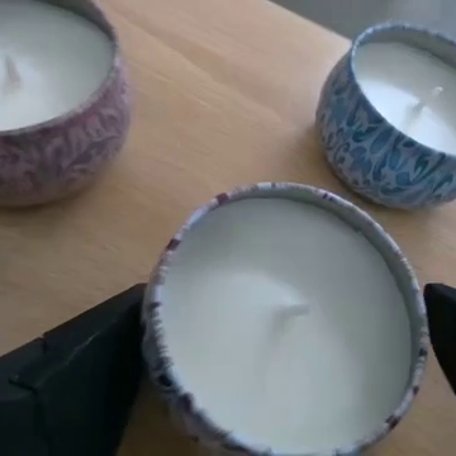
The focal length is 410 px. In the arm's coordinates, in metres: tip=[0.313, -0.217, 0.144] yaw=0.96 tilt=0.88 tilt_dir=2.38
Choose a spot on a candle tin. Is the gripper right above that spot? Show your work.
Candle tin: at (286, 316)
Going straight down, the gripper lands at: (299, 298)
Gap right in the picture ≈ -0.009 m
Gap up in the picture ≈ -0.011 m
Picture right, in the arm's axes = (cos(yaw), sin(yaw)) = (cos(0.96), sin(0.96)) = (0.574, 0.819)
Picture up, in the arm's axes = (-sin(yaw), cos(yaw)) = (-0.819, 0.574)
Move = gap right × picture right + gap up × picture up = -0.009 × (0.574, 0.819) + (-0.011) × (-0.819, 0.574) = (0.004, -0.014) m
New position = tip + move = (0.313, -0.217) + (0.004, -0.014) = (0.317, -0.231) m
Distance to move = √(0.004² + (-0.014)²) = 0.015 m
Lined up (within 0.02 m)? 0.015 < 0.02, so yes
